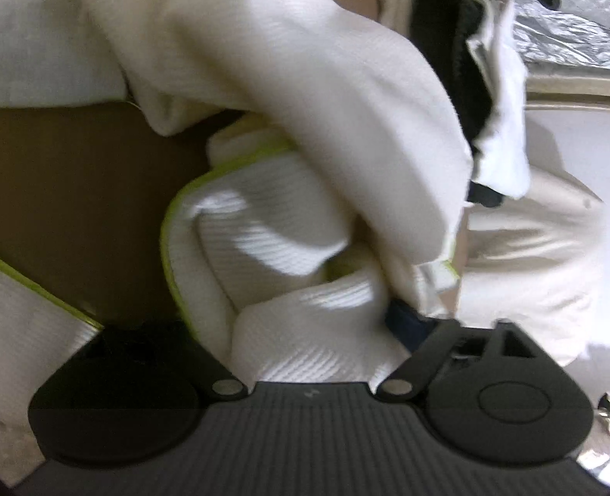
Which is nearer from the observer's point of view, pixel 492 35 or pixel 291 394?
pixel 291 394

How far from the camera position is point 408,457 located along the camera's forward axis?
0.134ft

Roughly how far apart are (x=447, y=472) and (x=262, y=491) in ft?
0.108

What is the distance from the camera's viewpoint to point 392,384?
63mm

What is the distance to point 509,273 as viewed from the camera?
0.788m

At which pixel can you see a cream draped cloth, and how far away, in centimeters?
(539, 247), 76.1 centimeters

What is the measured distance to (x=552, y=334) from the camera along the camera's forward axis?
2.438 feet

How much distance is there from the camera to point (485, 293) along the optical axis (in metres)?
0.832

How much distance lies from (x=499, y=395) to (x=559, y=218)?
114.2cm

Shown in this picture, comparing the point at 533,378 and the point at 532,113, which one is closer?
the point at 533,378

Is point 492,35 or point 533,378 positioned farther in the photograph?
point 492,35

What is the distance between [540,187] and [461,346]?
1141 millimetres

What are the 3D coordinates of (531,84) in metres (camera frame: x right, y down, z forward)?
(1.001, -0.734, 0.822)

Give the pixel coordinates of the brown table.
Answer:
[73,190]

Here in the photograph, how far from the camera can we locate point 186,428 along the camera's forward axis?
0.153ft

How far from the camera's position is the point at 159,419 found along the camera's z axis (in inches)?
1.87

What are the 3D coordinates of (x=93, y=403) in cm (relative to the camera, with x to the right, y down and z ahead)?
(-5.0, 3.6, 4.6)

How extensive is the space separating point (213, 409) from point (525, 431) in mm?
69

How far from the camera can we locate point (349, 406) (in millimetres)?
56
